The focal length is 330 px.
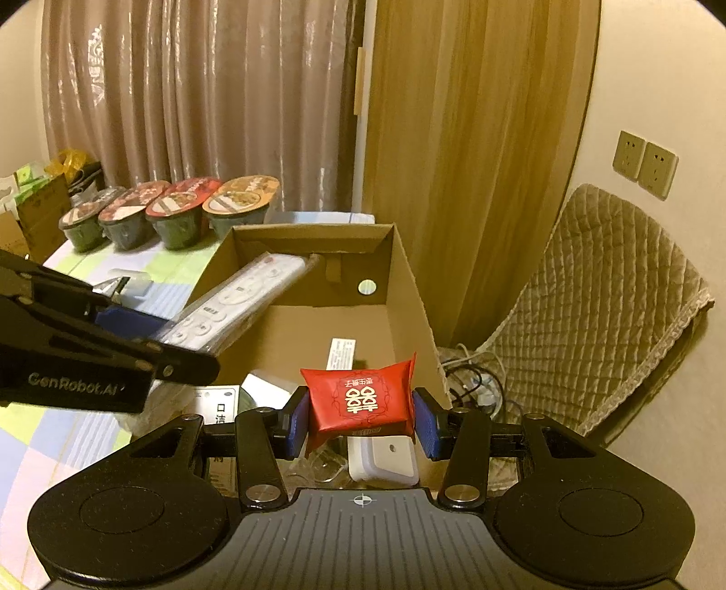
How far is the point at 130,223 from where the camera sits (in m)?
0.544

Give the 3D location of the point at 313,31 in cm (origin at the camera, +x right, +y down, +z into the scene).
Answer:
(-19.8, -117.5, 103.0)

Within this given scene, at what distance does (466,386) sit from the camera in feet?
2.434

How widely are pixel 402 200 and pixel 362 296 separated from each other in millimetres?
343

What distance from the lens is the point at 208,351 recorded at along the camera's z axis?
16.7cm

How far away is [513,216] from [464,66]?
1.244 ft

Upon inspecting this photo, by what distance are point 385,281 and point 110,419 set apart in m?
0.406

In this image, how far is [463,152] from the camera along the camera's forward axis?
64.9 centimetres

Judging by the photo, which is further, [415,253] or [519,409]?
[415,253]

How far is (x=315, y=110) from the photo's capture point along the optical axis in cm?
126.9

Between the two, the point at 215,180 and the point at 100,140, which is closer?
the point at 215,180

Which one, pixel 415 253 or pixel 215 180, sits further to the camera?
pixel 415 253

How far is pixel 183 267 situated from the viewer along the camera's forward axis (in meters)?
0.550

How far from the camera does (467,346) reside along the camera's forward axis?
1028mm

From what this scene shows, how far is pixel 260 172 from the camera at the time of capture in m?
1.480

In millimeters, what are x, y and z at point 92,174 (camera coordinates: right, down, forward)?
(-1341, -704, 1184)

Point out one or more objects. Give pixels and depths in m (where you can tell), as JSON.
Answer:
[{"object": "cardboard box", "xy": [408, 291]}, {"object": "red packet", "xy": [360, 397], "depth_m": 0.138}]

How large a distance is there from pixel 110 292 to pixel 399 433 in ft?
1.637
